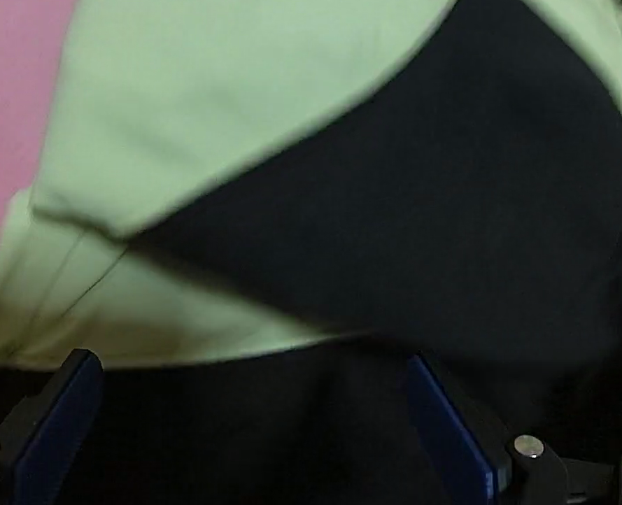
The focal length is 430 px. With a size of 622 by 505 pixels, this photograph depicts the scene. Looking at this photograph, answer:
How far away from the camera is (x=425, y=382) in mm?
107

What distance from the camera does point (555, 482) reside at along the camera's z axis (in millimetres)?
66

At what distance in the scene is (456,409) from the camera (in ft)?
0.303

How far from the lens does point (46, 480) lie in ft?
0.225

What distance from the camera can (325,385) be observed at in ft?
0.535

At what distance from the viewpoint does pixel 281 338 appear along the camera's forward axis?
16.3 centimetres

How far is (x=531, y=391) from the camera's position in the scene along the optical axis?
179mm

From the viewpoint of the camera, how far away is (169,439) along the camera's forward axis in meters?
0.145

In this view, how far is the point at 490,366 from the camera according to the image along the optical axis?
0.172 meters
